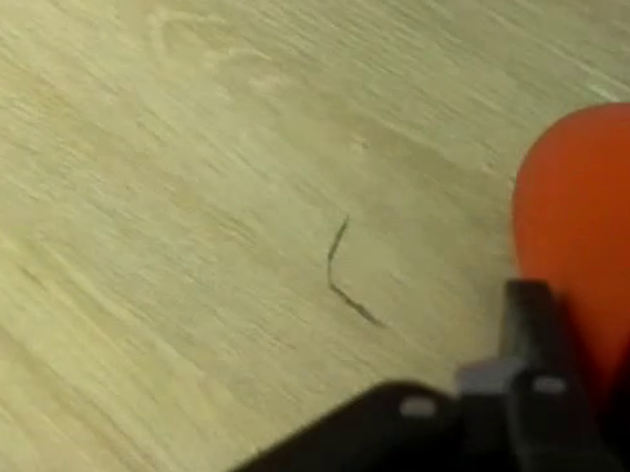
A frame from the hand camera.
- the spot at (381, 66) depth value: 12 inches
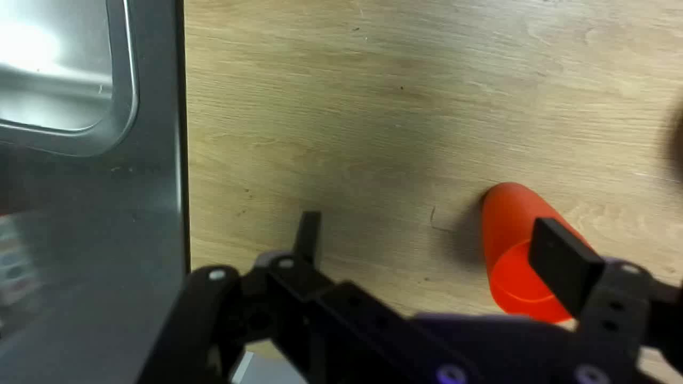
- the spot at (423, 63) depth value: 14 inches
